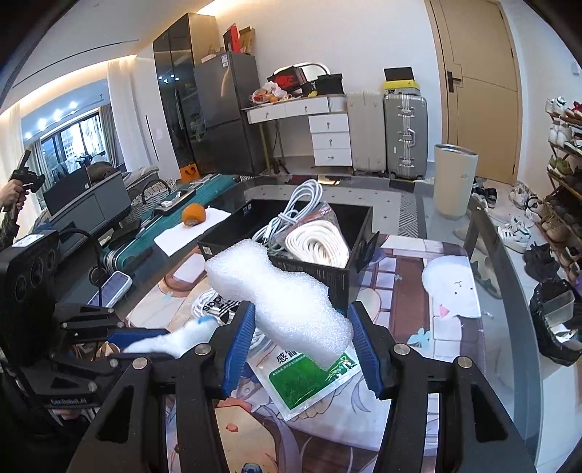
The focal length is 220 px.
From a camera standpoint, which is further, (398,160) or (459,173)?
(398,160)

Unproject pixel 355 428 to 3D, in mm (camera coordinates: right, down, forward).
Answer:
(41, 135, 129)

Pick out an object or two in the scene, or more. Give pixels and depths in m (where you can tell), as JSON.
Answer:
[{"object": "bin", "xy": [454, 178], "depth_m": 0.296}, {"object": "coiled white rope", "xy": [318, 242]}, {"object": "box", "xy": [338, 277], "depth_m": 0.178}, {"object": "white foam block", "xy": [280, 295], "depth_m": 0.117}, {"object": "phone", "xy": [112, 287], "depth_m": 0.292}]

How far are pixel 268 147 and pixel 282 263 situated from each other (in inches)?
94.86

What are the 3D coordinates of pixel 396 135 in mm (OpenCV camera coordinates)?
(739, -913, 1456)

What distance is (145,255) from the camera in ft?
1.296

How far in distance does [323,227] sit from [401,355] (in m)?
0.194

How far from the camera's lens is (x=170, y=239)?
1.382 ft

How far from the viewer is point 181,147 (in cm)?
243.9

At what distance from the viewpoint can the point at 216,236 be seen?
26.5 centimetres

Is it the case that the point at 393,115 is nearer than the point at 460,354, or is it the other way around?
the point at 460,354

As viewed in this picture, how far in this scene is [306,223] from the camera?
25.9 centimetres

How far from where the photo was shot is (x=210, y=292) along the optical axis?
236mm

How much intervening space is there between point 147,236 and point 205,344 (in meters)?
0.555

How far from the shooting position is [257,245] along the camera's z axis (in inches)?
5.67

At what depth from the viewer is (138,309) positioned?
259mm

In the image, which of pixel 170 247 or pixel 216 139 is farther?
pixel 216 139

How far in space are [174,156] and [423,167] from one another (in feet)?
9.957
